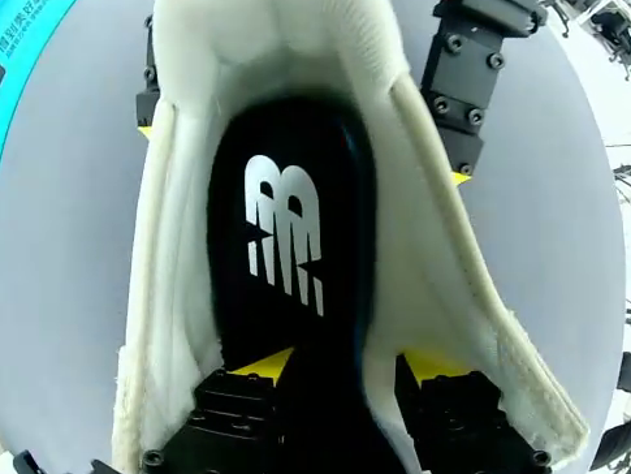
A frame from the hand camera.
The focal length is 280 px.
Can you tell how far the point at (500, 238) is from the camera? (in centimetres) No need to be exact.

14

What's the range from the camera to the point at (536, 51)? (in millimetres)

162

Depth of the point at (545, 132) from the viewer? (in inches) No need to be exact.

6

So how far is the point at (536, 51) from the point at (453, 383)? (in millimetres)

313

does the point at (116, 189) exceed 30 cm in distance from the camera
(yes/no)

no

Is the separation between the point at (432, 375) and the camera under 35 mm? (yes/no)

no

